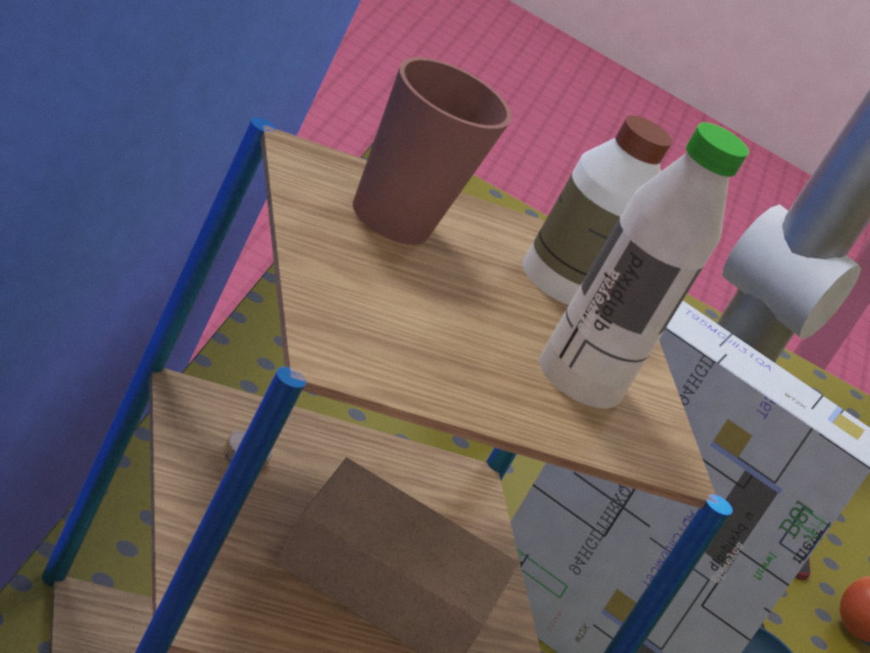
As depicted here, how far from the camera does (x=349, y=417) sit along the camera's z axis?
1.710 m

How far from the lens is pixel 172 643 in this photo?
42.84 inches

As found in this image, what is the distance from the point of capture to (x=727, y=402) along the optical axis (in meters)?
1.447

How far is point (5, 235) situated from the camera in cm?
123.6

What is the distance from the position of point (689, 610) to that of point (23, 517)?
2.174 ft

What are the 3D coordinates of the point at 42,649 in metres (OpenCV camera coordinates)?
(-0.257, 0.211, 1.331)

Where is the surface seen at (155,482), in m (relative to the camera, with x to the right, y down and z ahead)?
(-0.165, 0.092, 1.201)

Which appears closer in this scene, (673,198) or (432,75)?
(673,198)

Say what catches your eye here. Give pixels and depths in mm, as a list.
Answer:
- cup [426,148]: 1124 mm
- bottle [593,206]: 1163 mm

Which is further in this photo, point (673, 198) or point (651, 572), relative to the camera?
point (651, 572)

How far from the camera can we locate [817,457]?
1.430m

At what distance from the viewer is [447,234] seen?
3.931ft

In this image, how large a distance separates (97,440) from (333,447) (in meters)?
0.777

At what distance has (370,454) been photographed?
132.4 cm

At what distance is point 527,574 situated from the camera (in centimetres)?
156.4

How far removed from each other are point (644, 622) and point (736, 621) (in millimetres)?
398

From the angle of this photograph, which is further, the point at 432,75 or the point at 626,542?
the point at 626,542

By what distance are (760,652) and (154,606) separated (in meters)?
0.713
